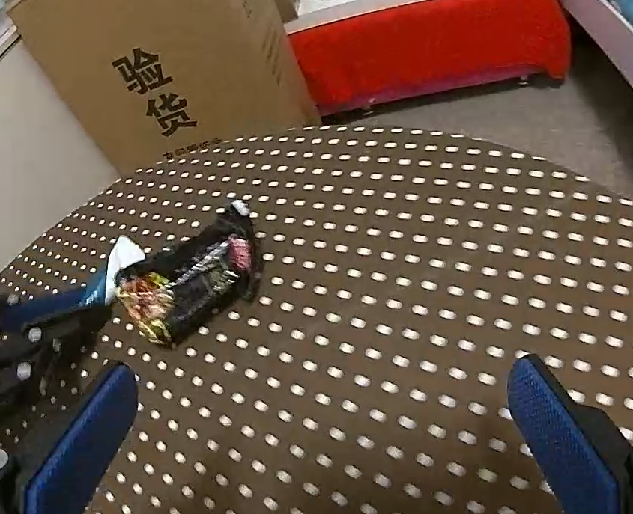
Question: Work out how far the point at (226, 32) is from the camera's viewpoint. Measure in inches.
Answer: Approximately 30.7 in.

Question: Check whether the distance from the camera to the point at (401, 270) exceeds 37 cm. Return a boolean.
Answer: false

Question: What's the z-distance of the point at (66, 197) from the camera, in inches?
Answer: 35.0 in, roughly.

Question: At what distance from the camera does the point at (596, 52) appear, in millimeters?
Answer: About 1247 mm from the camera.

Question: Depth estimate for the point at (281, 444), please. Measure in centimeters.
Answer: Roughly 17.1 cm.

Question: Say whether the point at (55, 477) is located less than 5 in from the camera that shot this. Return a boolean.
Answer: true

